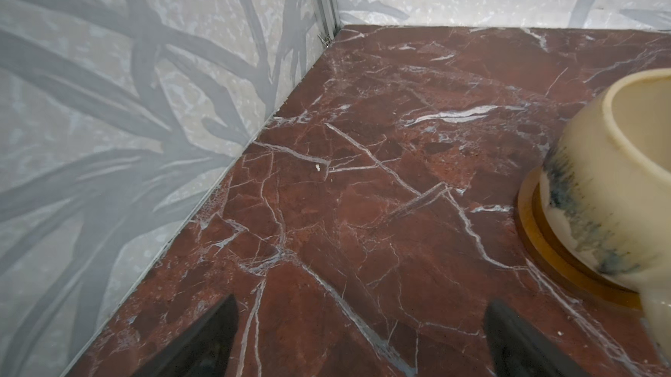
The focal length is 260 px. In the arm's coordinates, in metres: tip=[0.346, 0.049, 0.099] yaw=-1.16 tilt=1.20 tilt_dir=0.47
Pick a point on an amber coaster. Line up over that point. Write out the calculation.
Amber coaster: at (550, 256)
Where the gripper would land: (381, 355)
Error right in the image ~ 0.116 m
Error up in the image ~ 0.046 m
Image right, in the arm's axes = (cos(yaw), sin(yaw)) = (cos(-1.16), sin(-1.16)) = (0.399, -0.917)
Image up, in the arm's axes = (-sin(yaw), cos(yaw)) = (0.917, 0.399)
Move = error right * image right + error up * image up = 0.116 * (0.399, -0.917) + 0.046 * (0.917, 0.399) = (0.088, -0.088) m
New position = tip + move = (0.346, 0.049) + (0.088, -0.088) = (0.434, -0.039) m
Length of the move = sqrt(0.088**2 + (-0.088)**2) = 0.124 m
Lined up to begin with (within 0.02 m)? 0.124 >= 0.02, so no
